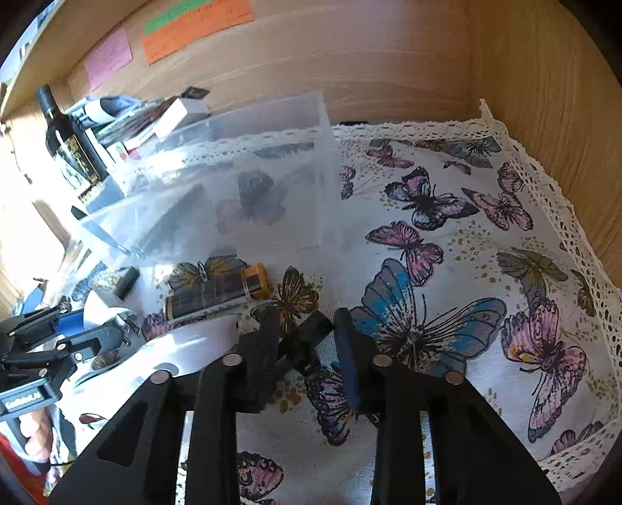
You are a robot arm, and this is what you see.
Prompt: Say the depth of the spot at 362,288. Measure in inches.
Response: 5.6 in

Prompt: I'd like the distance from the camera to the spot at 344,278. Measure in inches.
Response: 5.8 in

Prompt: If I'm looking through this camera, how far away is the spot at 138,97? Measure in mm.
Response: 299 mm

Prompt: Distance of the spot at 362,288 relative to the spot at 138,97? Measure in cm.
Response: 50.9 cm

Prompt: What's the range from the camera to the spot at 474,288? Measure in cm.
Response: 11.3 cm

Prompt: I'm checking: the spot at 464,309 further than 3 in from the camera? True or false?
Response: True

